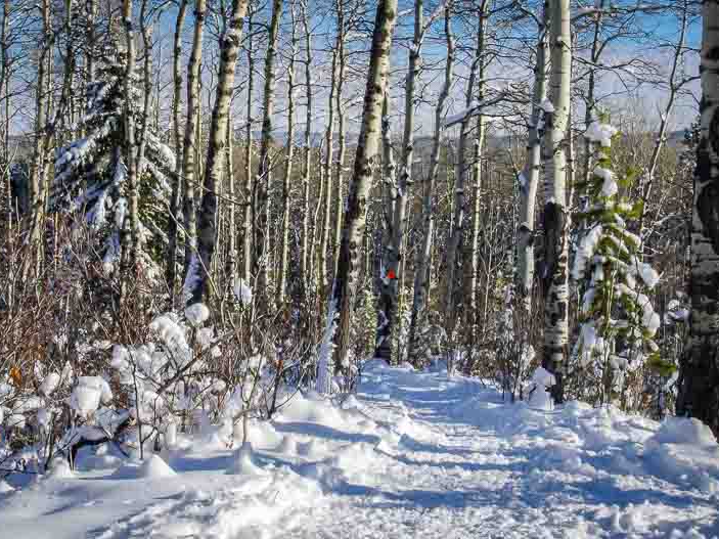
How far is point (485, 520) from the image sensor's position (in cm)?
261

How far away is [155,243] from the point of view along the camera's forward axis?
15.1 metres

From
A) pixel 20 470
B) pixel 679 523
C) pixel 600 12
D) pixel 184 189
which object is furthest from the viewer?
pixel 184 189

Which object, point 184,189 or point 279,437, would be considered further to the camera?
point 184,189

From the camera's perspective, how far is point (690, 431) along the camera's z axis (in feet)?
11.2

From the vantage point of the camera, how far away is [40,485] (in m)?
2.68

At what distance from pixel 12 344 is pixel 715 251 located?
4520mm

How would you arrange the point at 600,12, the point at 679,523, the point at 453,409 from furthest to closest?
the point at 600,12, the point at 453,409, the point at 679,523

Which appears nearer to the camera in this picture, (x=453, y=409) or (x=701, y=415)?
(x=701, y=415)

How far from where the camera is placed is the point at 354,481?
9.91ft

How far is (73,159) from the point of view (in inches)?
520

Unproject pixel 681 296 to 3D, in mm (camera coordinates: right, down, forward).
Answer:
(7333, 607, 12907)

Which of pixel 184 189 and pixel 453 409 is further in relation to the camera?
pixel 184 189

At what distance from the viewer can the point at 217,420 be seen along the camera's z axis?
3643 mm

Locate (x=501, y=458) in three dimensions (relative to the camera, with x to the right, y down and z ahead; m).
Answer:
(0.93, 1.24, 3.64)

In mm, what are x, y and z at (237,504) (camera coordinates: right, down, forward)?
(-532, 1026, 2383)

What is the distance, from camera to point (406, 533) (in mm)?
2451

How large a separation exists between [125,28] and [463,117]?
5.61 meters

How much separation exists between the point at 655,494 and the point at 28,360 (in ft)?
11.9

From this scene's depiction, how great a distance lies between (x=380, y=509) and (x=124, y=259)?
20.9 ft

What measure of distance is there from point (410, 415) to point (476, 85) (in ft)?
31.2

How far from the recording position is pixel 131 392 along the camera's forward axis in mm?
3508

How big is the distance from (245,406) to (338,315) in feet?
9.51
